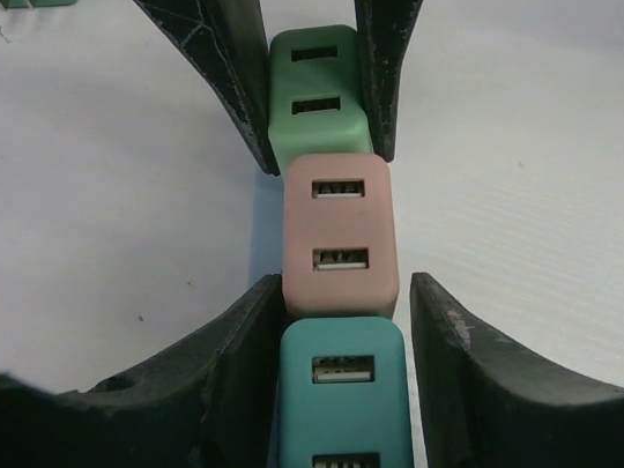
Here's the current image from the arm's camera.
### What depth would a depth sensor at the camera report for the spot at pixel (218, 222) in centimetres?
19.9 centimetres.

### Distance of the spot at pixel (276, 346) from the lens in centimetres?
12.9 centimetres.

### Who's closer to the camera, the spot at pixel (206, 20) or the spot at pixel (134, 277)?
The spot at pixel (206, 20).

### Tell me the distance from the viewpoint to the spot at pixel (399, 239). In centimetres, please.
19.2 centimetres.

